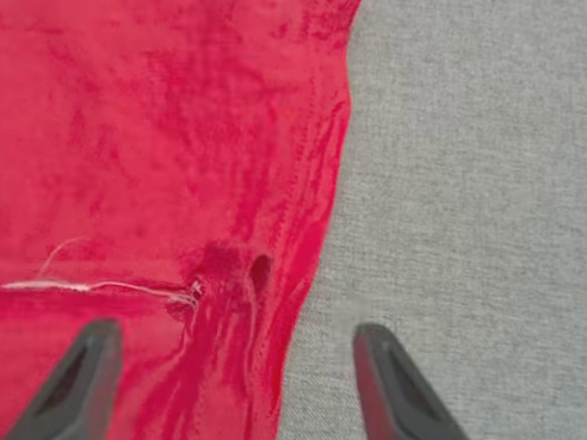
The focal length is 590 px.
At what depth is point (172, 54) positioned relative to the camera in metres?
0.206

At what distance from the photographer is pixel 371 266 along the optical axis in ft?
0.617

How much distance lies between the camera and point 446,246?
0.639ft

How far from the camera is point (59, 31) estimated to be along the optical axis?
0.677 ft

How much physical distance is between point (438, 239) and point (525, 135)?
0.180 ft

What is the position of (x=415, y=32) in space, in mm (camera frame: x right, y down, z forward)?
(45, -70, 238)

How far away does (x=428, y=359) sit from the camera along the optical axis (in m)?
0.177

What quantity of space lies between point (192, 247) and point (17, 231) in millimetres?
54

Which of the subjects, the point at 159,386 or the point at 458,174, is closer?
the point at 159,386

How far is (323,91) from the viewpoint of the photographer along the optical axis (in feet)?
0.672

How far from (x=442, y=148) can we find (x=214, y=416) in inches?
4.73

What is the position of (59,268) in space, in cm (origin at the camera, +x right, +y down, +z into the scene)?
(-6.9, 1.4, 16.6)

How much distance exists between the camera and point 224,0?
21.6 centimetres

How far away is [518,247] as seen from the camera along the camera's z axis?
198 millimetres

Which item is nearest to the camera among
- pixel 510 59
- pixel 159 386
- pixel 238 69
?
pixel 159 386

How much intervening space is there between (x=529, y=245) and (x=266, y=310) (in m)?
0.090

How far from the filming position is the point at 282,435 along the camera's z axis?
0.531ft

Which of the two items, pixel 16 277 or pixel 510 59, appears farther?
pixel 510 59

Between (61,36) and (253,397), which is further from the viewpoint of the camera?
(61,36)

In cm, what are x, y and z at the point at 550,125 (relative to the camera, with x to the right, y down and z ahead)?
(8.9, -3.2, 22.4)

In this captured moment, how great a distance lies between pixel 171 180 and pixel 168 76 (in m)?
0.040

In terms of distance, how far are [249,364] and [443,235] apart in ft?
0.254

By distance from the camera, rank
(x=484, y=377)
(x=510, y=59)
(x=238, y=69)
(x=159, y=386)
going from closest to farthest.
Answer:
(x=159, y=386)
(x=484, y=377)
(x=238, y=69)
(x=510, y=59)
